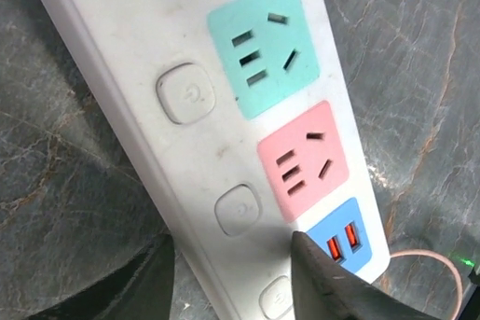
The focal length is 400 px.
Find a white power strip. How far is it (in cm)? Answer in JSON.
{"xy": [204, 55], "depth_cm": 11.4}
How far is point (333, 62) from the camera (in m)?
0.14
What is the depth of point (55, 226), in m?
0.13
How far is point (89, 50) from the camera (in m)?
0.10
